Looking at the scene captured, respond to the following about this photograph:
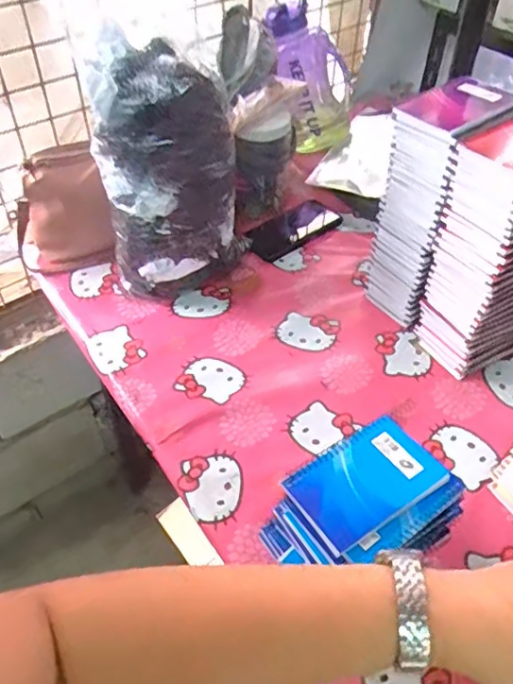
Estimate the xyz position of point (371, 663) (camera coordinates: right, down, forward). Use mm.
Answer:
(58, 161, 296)

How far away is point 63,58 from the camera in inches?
33.06

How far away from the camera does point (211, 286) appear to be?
842 millimetres

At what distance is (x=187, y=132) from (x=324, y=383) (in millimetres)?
344

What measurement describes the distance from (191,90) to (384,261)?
0.34 metres

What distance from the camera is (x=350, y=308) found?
838mm

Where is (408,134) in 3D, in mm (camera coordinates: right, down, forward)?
(171, -234, 663)

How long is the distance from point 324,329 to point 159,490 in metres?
0.76

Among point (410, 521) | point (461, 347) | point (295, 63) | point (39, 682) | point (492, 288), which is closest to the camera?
point (39, 682)

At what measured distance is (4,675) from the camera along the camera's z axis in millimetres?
281

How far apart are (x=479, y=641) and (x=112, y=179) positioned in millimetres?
637

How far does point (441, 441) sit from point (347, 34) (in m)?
0.88

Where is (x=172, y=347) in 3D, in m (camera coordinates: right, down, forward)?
(-0.111, 0.007, 0.775)

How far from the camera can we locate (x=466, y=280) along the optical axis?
67.4 cm

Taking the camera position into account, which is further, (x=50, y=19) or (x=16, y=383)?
(x=16, y=383)

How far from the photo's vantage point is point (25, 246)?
0.89m

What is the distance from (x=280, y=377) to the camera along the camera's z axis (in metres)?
0.75

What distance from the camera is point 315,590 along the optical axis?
1.011 ft

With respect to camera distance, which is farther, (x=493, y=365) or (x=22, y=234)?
(x=22, y=234)

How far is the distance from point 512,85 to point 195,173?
1083 mm

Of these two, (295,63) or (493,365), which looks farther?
(295,63)

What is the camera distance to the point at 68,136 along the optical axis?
976 millimetres

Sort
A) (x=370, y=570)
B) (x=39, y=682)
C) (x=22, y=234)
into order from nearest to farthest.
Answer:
(x=39, y=682), (x=370, y=570), (x=22, y=234)
